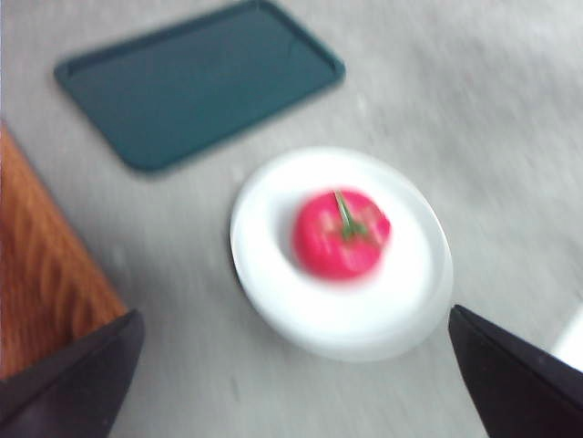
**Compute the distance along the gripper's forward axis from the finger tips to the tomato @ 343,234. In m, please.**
Around 0.178 m.

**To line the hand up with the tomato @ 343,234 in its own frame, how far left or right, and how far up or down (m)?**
Right: 0.033 m / down: 0.046 m.

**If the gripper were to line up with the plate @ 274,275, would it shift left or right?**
Left.

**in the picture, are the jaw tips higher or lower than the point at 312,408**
Higher.

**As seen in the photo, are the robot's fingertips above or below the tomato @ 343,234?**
Below.

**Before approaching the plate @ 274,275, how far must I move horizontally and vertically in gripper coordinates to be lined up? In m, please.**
Left: 0.020 m / down: 0.089 m.

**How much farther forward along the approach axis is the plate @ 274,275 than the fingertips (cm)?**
Around 19.4 cm.

